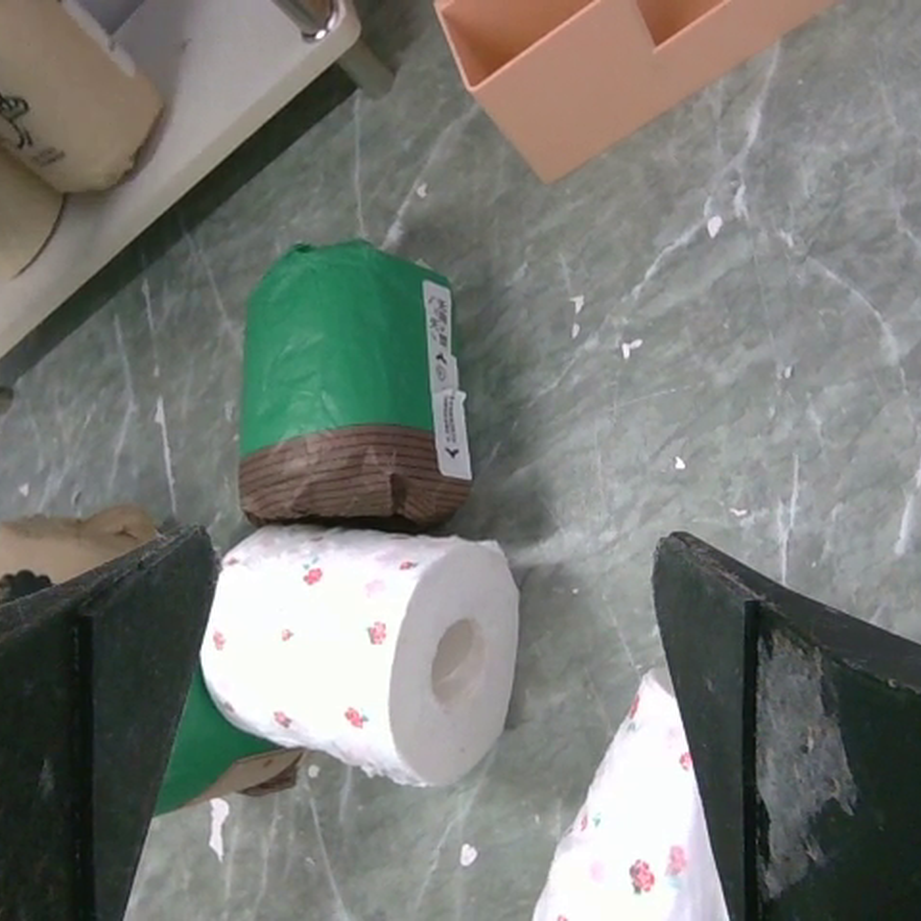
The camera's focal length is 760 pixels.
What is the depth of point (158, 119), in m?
0.549
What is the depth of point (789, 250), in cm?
35.5
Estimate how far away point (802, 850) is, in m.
0.086
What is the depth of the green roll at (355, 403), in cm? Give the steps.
Actual span ~ 13.7 cm
Edges: (355, 242), (355, 519)
Span in the image = 519 - 242 = 277 px
Depth = focal length * actual span / span in the image = 760 * 13.7 / 277 = 37.6 cm
